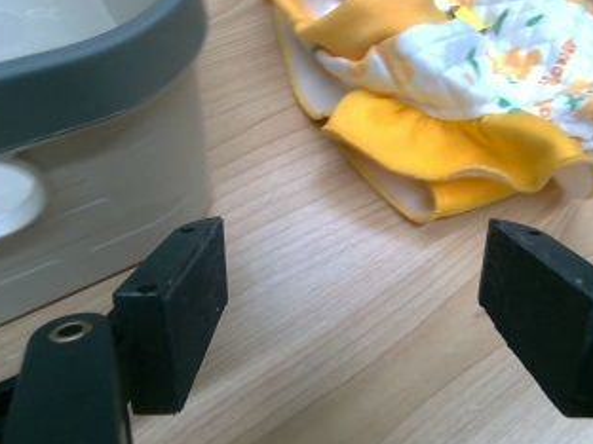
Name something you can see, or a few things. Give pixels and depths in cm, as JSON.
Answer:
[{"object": "grey plastic bin", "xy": [56, 88], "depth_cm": 7.8}]

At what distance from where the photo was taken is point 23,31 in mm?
215

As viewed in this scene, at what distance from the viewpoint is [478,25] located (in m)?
0.225

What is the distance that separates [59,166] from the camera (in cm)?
9.6

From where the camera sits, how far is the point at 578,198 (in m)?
0.178

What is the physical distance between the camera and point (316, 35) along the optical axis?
0.568 ft

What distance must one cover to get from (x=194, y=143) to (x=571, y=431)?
0.496 feet

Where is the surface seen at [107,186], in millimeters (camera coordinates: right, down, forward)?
(-49, -9, 110)

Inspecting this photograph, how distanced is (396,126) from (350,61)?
3.3 cm

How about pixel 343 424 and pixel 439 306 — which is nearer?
pixel 343 424

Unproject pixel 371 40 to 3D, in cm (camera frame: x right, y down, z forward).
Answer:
(2.9, -7.0, 15.8)

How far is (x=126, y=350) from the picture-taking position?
68 mm

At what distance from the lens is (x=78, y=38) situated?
21.5 centimetres

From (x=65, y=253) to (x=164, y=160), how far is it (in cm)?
4.1

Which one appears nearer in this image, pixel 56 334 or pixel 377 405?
pixel 56 334

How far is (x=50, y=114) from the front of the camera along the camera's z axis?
0.081m

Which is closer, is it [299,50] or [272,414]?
[272,414]

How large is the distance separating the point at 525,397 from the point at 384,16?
0.146 meters
